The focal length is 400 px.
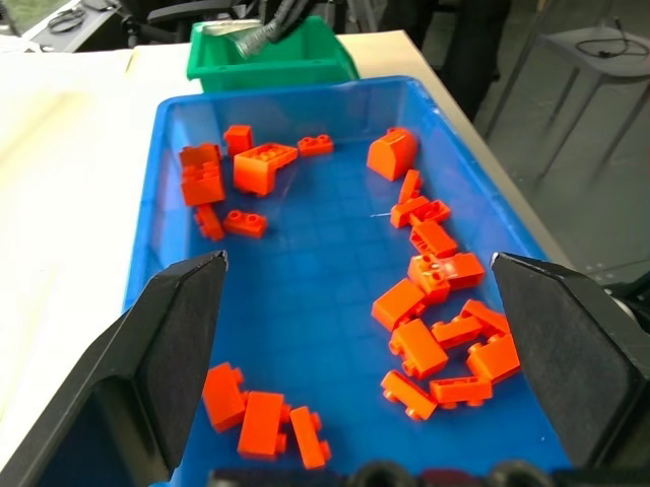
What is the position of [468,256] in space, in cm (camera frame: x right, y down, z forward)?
(9.6, 0.7, 26.9)

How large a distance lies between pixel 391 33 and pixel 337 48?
199 mm

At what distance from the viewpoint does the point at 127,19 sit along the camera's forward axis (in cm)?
105.6

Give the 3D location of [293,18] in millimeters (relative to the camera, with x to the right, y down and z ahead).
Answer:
(-29, -201, 347)

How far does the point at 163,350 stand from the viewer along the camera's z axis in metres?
0.065

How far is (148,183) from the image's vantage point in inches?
10.18

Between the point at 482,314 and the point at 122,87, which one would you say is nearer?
the point at 482,314

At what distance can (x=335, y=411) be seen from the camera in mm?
217

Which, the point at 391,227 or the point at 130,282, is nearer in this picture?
the point at 130,282

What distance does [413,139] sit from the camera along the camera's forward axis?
1.128ft

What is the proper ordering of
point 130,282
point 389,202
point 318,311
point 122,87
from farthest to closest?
point 122,87, point 389,202, point 318,311, point 130,282

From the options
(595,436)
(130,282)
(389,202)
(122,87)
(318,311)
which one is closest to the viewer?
(595,436)

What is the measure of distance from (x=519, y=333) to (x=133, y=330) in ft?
0.252

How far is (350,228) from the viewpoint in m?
0.309

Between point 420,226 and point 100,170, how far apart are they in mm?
299

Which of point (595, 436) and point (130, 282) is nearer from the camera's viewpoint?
point (595, 436)

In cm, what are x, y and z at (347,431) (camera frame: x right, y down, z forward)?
(1.1, 9.8, 21.0)

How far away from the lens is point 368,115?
1.250 feet

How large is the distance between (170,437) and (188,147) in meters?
0.301

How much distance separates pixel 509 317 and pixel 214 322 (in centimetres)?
6.8

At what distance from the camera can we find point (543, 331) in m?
0.078

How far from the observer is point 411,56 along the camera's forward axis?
54.6 cm

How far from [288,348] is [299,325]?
17 mm
